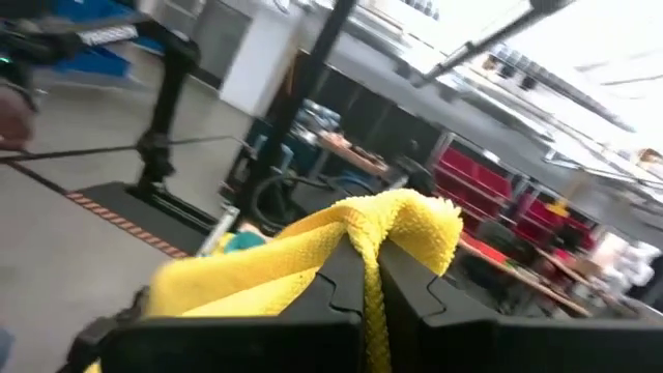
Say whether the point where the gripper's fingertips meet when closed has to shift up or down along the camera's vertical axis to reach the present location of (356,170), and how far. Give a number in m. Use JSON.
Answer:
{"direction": "up", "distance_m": 0.181}

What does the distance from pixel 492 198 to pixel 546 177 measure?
83.7cm

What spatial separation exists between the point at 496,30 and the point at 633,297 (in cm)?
270.2

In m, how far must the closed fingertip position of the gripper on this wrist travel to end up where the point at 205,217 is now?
0.877

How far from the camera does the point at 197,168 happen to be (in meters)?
3.519

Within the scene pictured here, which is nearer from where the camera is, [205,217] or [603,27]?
[205,217]

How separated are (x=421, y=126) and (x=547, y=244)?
213.3 centimetres

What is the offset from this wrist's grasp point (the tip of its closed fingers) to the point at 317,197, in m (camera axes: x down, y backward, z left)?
(-0.004, -0.392, 0.035)

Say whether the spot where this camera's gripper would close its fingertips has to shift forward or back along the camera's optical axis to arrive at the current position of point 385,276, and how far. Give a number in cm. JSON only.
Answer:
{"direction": "back", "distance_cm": 3.1}

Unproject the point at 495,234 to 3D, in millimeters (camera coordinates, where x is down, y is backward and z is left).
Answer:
(512, -3664, -1772)

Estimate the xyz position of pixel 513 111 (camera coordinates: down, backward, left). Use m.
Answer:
(-1.023, -4.466, -2.400)

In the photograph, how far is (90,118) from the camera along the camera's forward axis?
11.388ft

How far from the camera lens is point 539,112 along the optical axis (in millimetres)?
4406

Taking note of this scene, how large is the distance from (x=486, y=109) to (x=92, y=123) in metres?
4.702

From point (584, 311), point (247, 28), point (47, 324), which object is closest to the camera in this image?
point (47, 324)

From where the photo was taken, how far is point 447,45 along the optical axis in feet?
13.163

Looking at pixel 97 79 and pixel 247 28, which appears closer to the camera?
pixel 97 79

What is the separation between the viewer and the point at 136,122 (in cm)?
403.6

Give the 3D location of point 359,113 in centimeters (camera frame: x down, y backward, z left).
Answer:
(-98.6, -445.3, -34.7)

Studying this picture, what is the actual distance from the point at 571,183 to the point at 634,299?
181.1 cm

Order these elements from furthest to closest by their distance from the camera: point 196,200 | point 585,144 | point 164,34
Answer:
1. point 585,144
2. point 196,200
3. point 164,34

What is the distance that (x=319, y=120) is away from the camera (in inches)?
120.88

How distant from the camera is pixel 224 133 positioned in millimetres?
4928

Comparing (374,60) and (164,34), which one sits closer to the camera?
(164,34)

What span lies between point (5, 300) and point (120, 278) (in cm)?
45.0

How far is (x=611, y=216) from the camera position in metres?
4.332

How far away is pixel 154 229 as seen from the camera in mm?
2290
